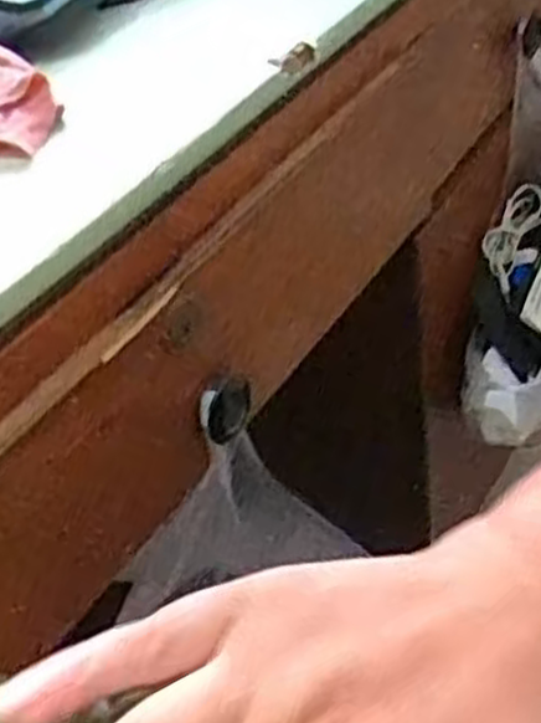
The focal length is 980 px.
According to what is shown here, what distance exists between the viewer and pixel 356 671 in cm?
22.4

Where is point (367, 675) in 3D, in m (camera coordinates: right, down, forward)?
(0.023, 0.074, 0.223)

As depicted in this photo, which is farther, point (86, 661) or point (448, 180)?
point (448, 180)

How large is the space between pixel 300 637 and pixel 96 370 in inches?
9.15

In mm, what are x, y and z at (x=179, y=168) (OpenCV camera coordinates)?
(-38, -83, 446)

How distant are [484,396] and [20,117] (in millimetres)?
399

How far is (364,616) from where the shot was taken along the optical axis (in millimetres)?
236

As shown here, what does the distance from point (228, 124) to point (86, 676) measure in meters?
0.30

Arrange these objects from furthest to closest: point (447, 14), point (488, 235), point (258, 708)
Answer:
point (488, 235)
point (447, 14)
point (258, 708)

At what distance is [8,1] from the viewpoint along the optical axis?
50.9 centimetres

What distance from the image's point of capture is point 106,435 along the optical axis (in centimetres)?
46.9

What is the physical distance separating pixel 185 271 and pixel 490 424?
0.35m

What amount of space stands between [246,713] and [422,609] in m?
0.05

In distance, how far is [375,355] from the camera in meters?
0.85

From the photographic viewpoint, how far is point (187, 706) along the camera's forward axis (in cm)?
22.2

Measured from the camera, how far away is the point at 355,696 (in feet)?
0.72

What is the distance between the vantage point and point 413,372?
858 millimetres

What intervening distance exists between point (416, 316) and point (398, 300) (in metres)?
0.02

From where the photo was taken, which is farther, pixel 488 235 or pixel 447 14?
pixel 488 235

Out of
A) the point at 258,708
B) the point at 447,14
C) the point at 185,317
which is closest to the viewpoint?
the point at 258,708

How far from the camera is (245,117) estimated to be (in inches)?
18.78

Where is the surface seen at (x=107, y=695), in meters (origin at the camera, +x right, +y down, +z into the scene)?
(-0.038, 0.078, 0.230)
